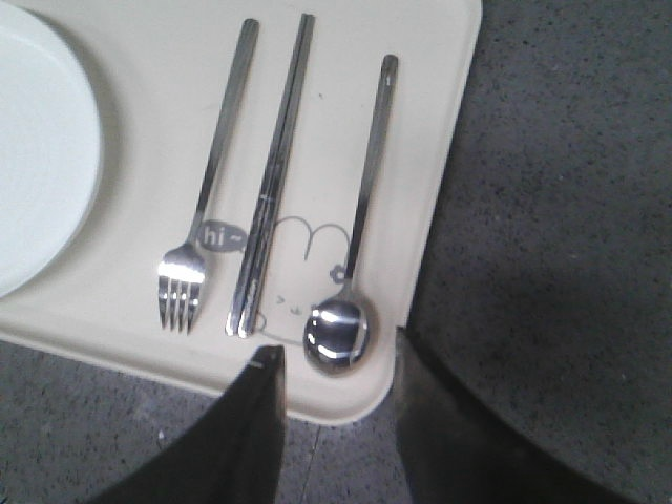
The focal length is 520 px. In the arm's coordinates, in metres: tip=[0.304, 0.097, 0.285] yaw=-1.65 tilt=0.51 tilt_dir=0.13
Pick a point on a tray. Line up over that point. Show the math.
Tray: at (154, 58)
Where the gripper would land: (379, 339)
Gap right in the image ≈ -0.127 m
Gap up in the image ≈ 0.168 m
Image right, in the arm's axes = (cos(yaw), sin(yaw)) = (cos(-1.65), sin(-1.65)) = (-0.079, -0.997)
Image up, in the arm's axes = (-sin(yaw), cos(yaw)) = (0.997, -0.079)
Move = gap right × image right + gap up × image up = -0.127 × (-0.079, -0.997) + 0.168 × (0.997, -0.079) = (0.178, 0.113) m
Target = tip + move = (0.304, 0.097) + (0.178, 0.113) = (0.482, 0.210) m
Distance to move = √(0.178² + 0.113²) = 0.211 m
Lined up before the move (within 0.02 m)? 0.211 ≥ 0.02, so no
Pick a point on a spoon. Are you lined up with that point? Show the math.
Spoon: at (337, 335)
Where the gripper would land: (379, 339)
Gap right in the image ≈ -0.022 m
Gap up in the image ≈ 0.003 m
Image right, in the arm's axes = (cos(yaw), sin(yaw)) = (cos(-1.65), sin(-1.65)) = (-0.079, -0.997)
Image up, in the arm's axes = (-sin(yaw), cos(yaw)) = (0.997, -0.079)
Move = gap right × image right + gap up × image up = -0.022 × (-0.079, -0.997) + 0.003 × (0.997, -0.079) = (0.005, 0.022) m
Target = tip + move = (0.304, 0.097) + (0.005, 0.022) = (0.309, 0.119) m
Distance to move = √(0.005² + 0.022²) = 0.023 m
Lined up (within 0.02 m)? 0.023 ≥ 0.02, so no
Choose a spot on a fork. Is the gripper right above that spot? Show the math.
Fork: at (183, 265)
Where the gripper would land: (379, 339)
Gap right in the image ≈ -0.109 m
Gap up in the image ≈ 0.044 m
Image right, in the arm's axes = (cos(yaw), sin(yaw)) = (cos(-1.65), sin(-1.65)) = (-0.079, -0.997)
Image up, in the arm's axes = (-sin(yaw), cos(yaw)) = (0.997, -0.079)
Move = gap right × image right + gap up × image up = -0.109 × (-0.079, -0.997) + 0.044 × (0.997, -0.079) = (0.052, 0.105) m
Target = tip + move = (0.304, 0.097) + (0.052, 0.105) = (0.356, 0.202) m
Distance to move = √(0.052² + 0.105²) = 0.117 m
Lined up (within 0.02 m)? 0.117 ≥ 0.02, so no
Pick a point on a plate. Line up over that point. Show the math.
Plate: at (49, 125)
Where the gripper would land: (379, 339)
Gap right in the image ≈ -0.188 m
Gap up in the image ≈ 0.128 m
Image right, in the arm's axes = (cos(yaw), sin(yaw)) = (cos(-1.65), sin(-1.65)) = (-0.079, -0.997)
Image up, in the arm's axes = (-sin(yaw), cos(yaw)) = (0.997, -0.079)
Move = gap right × image right + gap up × image up = -0.188 × (-0.079, -0.997) + 0.128 × (0.997, -0.079) = (0.142, 0.177) m
Target = tip + move = (0.304, 0.097) + (0.142, 0.177) = (0.446, 0.274) m
Distance to move = √(0.142² + 0.177²) = 0.227 m
Lined up before the move (within 0.02 m)? 0.227 ≥ 0.02, so no
